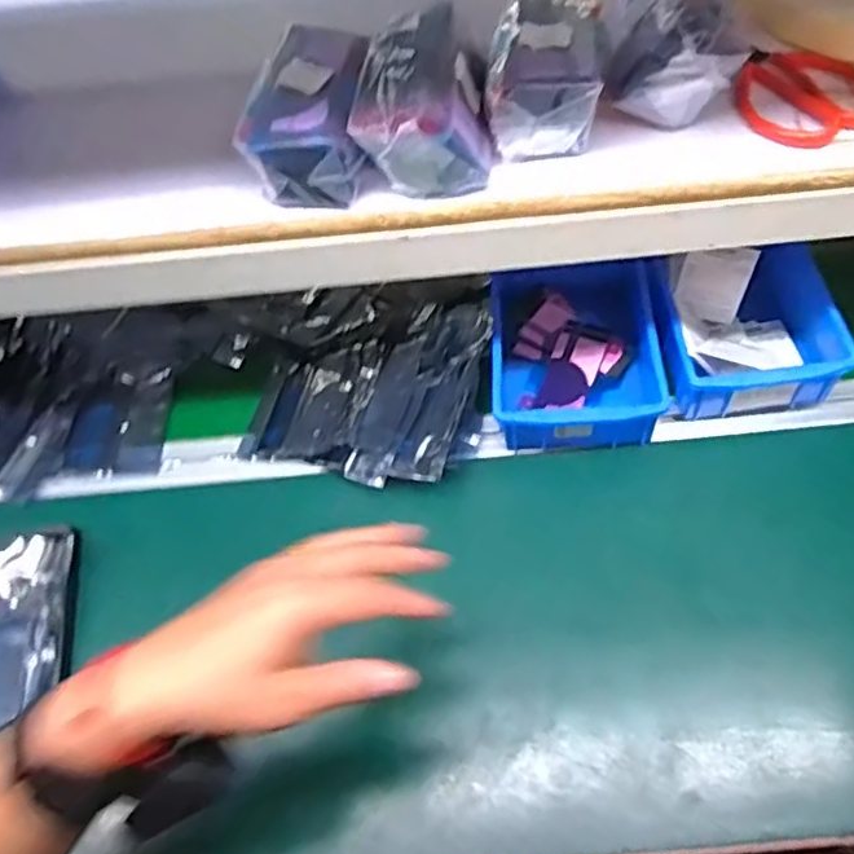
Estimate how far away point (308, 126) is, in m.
0.421
